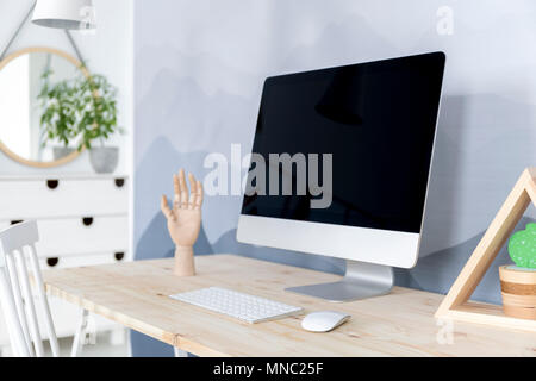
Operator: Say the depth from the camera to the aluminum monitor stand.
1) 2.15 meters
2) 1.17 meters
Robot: 1)
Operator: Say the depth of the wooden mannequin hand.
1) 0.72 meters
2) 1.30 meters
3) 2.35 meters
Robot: 3)
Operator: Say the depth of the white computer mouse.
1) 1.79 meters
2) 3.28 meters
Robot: 1)
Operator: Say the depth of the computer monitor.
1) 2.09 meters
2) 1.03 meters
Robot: 1)
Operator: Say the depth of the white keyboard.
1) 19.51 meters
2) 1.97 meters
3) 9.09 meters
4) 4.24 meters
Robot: 2)
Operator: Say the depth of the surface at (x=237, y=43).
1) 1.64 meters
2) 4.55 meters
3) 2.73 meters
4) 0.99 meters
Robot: 3)
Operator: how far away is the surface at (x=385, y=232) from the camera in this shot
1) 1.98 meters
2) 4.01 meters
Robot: 1)
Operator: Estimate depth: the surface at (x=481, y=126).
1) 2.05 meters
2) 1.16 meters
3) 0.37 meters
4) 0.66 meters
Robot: 1)
